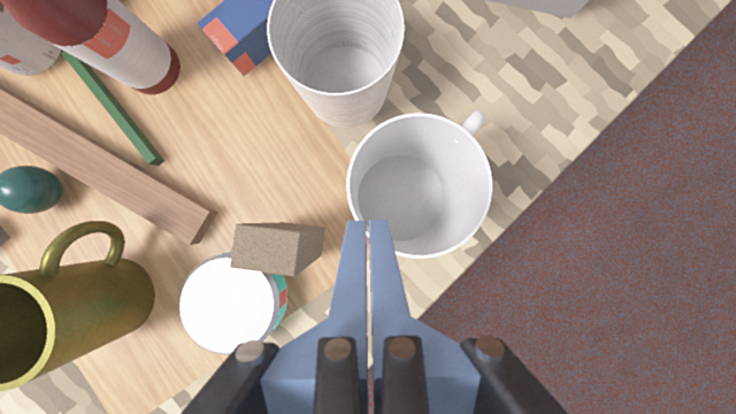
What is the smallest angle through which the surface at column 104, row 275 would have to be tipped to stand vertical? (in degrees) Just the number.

0

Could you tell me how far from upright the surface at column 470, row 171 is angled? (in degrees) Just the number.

0

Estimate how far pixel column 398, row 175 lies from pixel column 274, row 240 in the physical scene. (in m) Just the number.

0.14

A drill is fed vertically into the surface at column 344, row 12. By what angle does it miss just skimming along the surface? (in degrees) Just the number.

4

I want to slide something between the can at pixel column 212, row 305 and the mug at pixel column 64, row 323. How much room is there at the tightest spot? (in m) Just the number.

0.04

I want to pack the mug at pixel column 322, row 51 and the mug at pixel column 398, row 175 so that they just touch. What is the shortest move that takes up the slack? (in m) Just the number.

0.03

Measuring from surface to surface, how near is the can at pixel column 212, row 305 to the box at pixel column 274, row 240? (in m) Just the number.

0.01

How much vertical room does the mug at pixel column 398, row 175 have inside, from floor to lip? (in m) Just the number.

0.11

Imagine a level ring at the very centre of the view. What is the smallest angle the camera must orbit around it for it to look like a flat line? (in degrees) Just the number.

88

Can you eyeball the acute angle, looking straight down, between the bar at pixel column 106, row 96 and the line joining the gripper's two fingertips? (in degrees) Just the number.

52

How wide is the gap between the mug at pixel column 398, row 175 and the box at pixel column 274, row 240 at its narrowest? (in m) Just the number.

0.03

